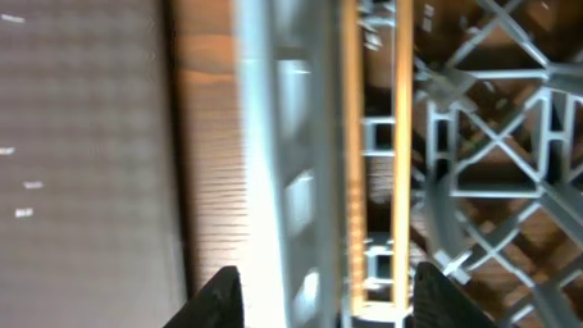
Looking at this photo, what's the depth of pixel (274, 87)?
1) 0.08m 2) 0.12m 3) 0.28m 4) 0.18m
2
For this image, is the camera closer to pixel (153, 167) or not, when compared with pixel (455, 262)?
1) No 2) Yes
1
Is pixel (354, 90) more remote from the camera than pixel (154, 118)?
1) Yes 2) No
2
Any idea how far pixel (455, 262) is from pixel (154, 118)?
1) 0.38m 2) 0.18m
2
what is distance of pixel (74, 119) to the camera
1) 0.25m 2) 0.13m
1
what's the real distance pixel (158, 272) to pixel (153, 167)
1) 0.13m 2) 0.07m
2
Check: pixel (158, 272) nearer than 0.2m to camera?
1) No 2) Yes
1
